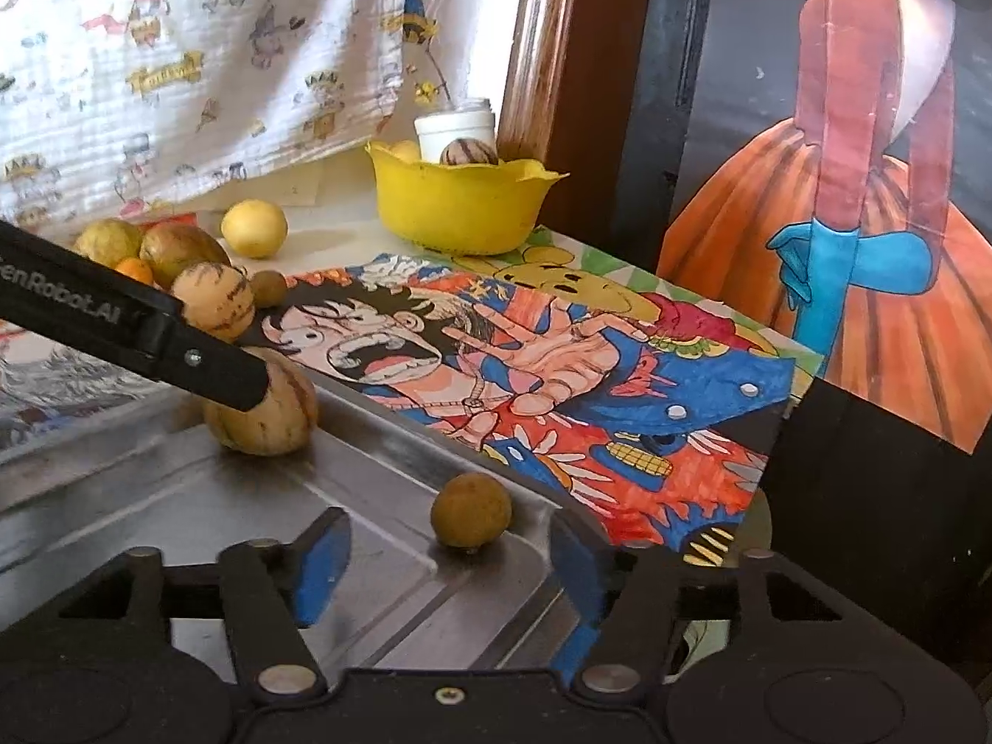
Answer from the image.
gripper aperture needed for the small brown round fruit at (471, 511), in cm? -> About 3.0 cm
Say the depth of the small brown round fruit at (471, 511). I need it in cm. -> About 18.5 cm
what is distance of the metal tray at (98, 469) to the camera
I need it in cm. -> About 19.6 cm
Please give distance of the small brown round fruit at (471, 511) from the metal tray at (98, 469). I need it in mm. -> About 155 mm
